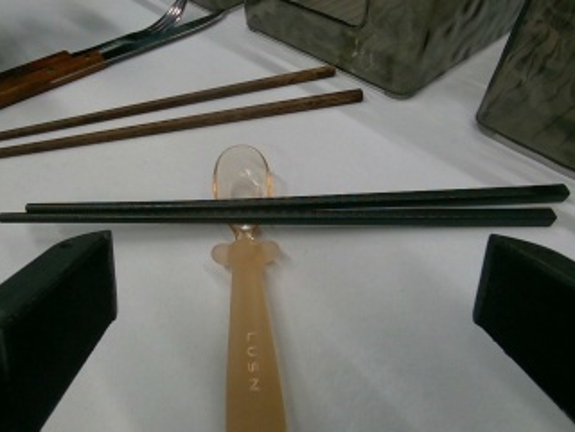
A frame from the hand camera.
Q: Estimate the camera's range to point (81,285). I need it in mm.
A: 71 mm
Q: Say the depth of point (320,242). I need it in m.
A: 0.169 m
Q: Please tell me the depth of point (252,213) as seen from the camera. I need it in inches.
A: 6.5 in
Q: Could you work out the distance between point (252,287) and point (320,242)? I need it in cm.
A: 4.0 cm
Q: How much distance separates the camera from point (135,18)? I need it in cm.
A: 32.1 cm
